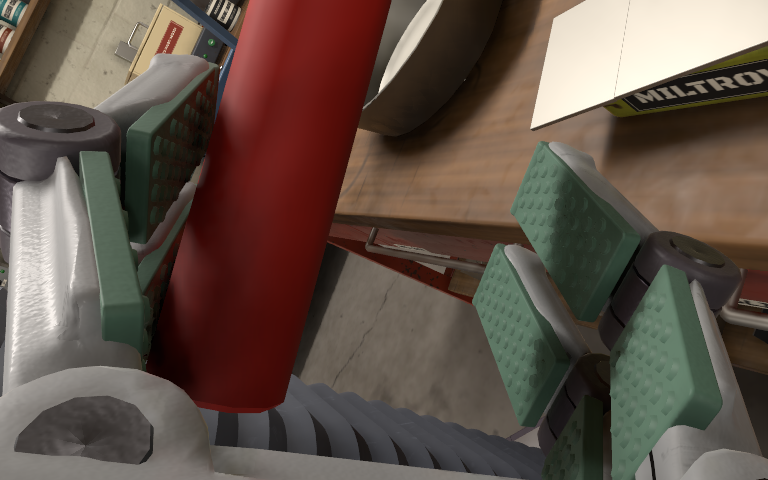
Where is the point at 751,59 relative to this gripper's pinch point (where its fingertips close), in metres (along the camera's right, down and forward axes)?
(0.158, -0.071, 0.101)

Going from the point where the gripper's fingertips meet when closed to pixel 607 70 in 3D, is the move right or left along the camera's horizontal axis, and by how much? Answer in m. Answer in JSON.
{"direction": "right", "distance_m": 0.120}

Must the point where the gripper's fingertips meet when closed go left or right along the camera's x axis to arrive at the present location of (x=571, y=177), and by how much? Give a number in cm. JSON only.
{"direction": "right", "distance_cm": 4.4}

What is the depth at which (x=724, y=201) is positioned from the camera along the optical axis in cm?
25.1

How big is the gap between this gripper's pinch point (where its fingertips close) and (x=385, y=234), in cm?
66.6

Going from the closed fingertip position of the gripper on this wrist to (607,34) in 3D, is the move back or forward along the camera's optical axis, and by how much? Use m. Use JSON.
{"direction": "forward", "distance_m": 0.166}

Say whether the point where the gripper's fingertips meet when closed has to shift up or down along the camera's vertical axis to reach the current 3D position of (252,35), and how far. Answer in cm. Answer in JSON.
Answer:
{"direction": "up", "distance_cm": 3.5}

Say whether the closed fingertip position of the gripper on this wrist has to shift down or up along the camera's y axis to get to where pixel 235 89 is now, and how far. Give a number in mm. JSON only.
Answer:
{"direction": "up", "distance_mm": 24}

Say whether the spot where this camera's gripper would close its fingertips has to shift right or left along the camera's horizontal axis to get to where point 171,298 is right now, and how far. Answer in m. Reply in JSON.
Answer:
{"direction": "left", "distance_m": 0.035}

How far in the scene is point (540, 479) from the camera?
26.97 inches

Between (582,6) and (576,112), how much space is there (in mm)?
77

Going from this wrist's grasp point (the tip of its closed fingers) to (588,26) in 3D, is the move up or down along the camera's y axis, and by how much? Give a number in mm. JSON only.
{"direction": "up", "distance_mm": 116}

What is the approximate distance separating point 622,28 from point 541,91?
0.175 feet

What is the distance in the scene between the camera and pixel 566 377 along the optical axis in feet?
0.39

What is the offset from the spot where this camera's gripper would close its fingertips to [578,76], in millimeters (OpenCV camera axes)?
(111, -85, 172)

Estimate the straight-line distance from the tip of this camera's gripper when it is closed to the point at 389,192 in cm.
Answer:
40.7

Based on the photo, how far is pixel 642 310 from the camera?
0.296ft

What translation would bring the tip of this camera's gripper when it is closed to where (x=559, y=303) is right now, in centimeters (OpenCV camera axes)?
(4.6, 1.9, 0.1)

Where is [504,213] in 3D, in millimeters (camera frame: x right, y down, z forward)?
(82, -18, 378)

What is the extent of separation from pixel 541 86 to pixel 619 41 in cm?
5.1
